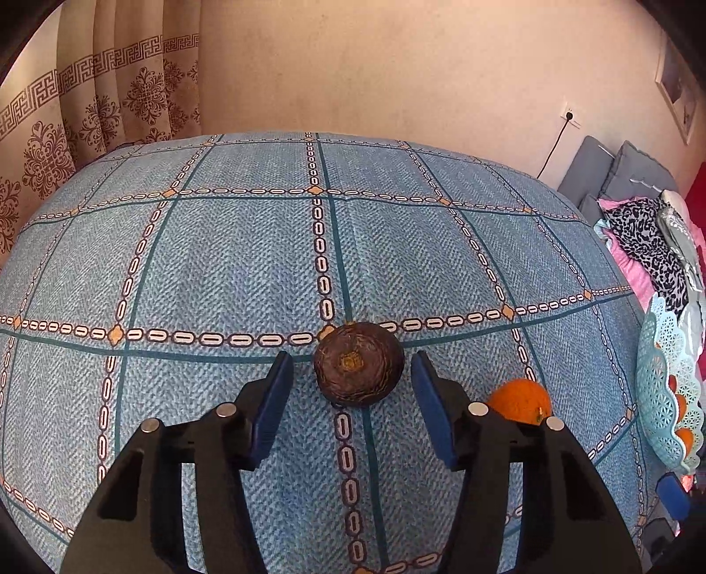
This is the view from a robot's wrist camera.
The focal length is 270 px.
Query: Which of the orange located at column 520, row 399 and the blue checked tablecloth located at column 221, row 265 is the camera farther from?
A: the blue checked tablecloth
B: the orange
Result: A
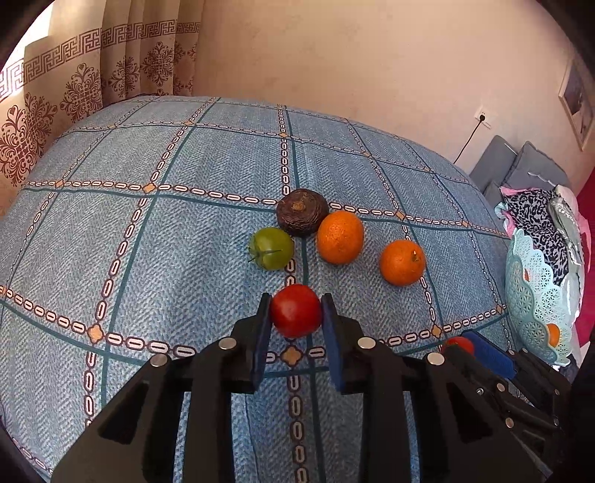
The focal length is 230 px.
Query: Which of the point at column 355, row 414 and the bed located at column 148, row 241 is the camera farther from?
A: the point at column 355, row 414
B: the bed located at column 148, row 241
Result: B
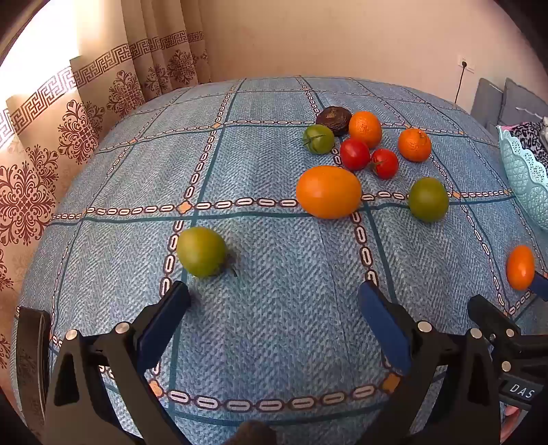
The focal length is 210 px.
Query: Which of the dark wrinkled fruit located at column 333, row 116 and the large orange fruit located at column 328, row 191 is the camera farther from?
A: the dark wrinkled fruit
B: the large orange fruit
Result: A
